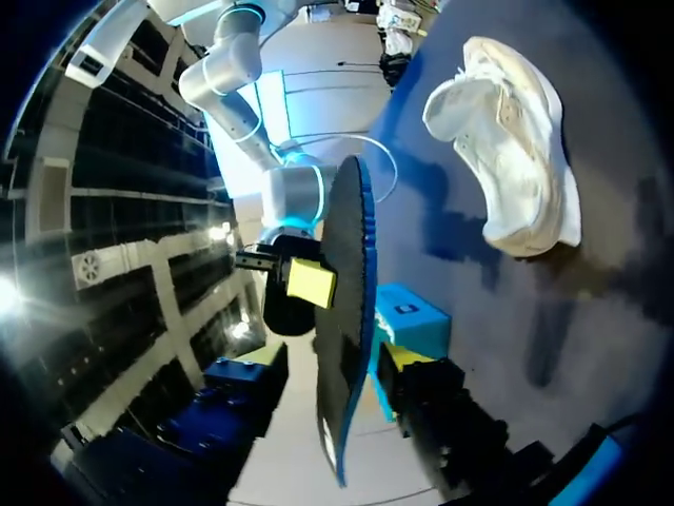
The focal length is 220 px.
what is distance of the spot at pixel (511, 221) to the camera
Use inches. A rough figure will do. 6 inches.
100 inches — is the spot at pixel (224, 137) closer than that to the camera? Yes.
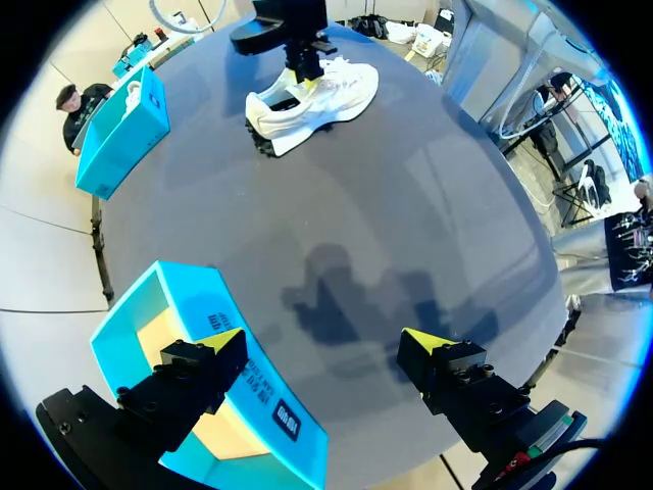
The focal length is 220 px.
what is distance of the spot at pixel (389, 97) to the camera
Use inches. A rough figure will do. 14 inches.
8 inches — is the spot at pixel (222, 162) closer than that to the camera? No.
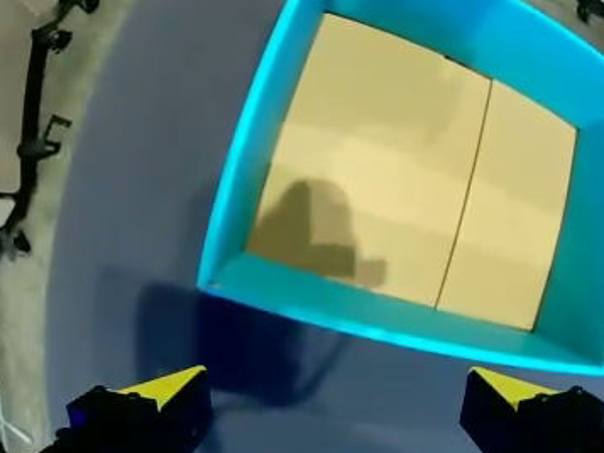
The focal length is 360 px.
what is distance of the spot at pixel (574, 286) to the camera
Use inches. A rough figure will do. 12 inches.
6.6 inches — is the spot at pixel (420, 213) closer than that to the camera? No.
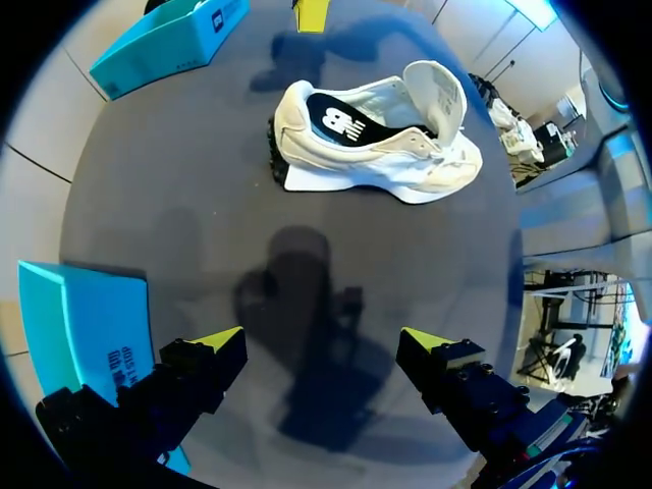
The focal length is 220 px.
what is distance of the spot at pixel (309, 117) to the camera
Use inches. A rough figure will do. 6 inches.
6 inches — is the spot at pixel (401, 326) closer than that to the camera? No.
